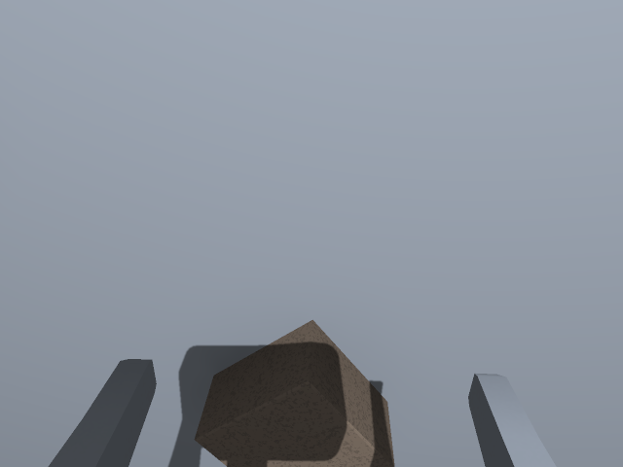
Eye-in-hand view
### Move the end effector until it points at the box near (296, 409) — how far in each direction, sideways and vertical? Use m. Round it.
Move the gripper 0.01 m to the left and 0.08 m down.

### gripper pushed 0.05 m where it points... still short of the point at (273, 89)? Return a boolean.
true

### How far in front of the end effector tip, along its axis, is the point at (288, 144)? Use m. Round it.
About 0.10 m.

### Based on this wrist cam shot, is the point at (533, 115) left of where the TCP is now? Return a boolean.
false

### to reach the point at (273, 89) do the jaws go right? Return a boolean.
false

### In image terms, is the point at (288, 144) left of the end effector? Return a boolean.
true

